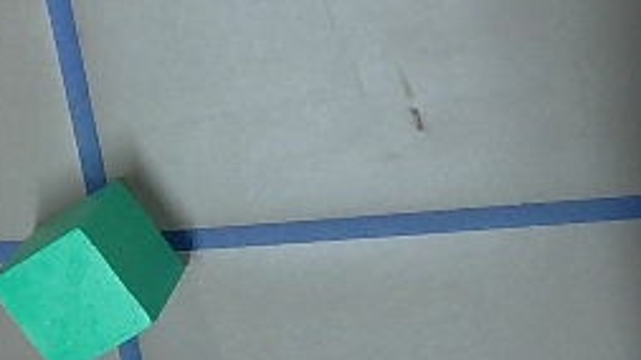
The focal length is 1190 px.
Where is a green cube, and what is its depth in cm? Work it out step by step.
Location: (95, 272)
Endpoints: (25, 330), (156, 227)
Span in the image = sqrt((156 - 25)^2 + (330 - 227)^2) = 167 px
True span ≈ 6.6 cm
Distance from the camera = focal length * true span / span in the image = 1190 * 6.6 / 167 = 47.0 cm
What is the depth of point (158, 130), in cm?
48.6
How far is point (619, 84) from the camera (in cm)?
45.2
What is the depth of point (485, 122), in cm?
46.5
